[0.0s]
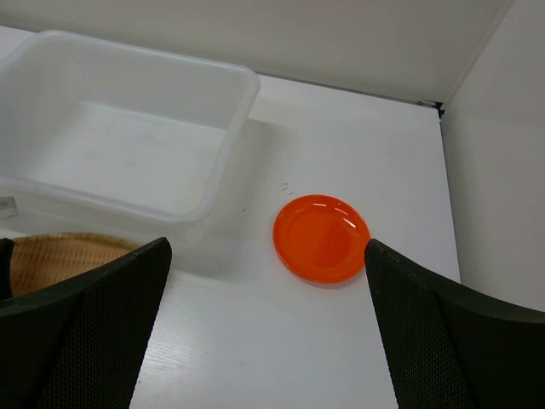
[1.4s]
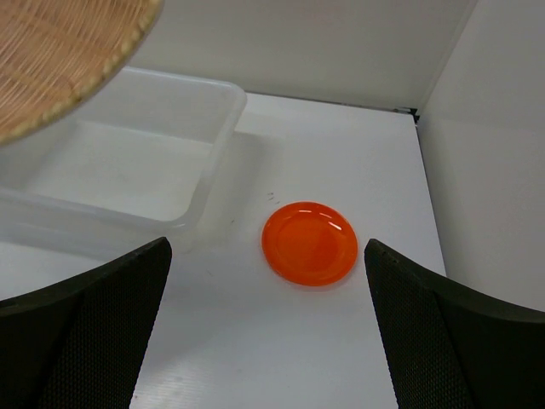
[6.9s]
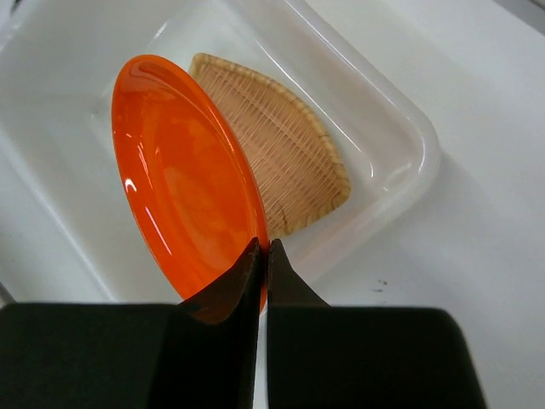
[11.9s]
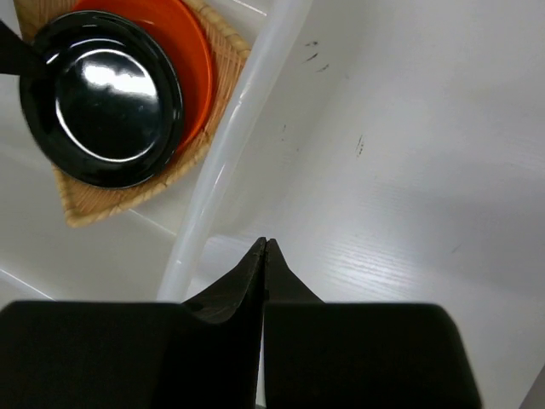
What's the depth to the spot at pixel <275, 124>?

12.4 inches.

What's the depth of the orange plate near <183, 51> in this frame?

11.3 inches.

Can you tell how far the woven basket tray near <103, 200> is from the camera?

12.4 inches.

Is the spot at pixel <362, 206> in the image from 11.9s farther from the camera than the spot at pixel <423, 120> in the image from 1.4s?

Nope.

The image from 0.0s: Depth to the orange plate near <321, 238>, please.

20.5 inches.

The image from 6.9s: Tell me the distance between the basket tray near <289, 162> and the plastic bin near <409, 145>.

5.7 inches.

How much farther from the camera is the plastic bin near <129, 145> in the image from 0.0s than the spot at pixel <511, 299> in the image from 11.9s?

10.8 inches.

